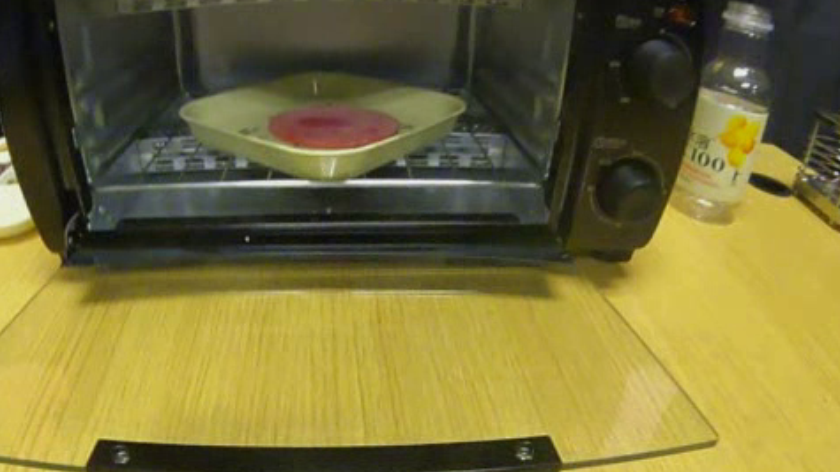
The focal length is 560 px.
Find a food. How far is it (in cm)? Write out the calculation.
Position in the image: (319, 124)
Opposite edges: (267, 127), (400, 127)
Size in the image = 400 - 267 = 133 px
Physical size: about 8.1 cm
Distance from the camera = focal length * physical size / size in the image = 560 * 8.1 / 133 = 34.1 cm
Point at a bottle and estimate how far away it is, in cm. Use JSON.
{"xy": [736, 83], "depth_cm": 31.6}
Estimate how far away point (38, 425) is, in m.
0.21
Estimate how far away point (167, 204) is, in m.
0.30
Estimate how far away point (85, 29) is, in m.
0.25
